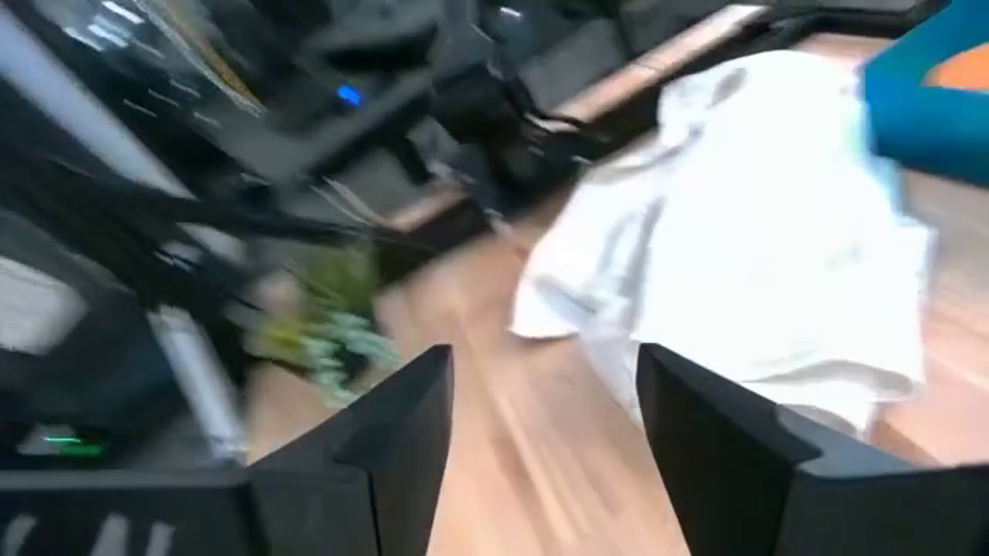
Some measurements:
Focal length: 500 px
Q1. Q: how far are the fingertips from the teal-blue box at pixel (929, 118)? Round it. Say it as you would aloud.
A1. thirty-six centimetres

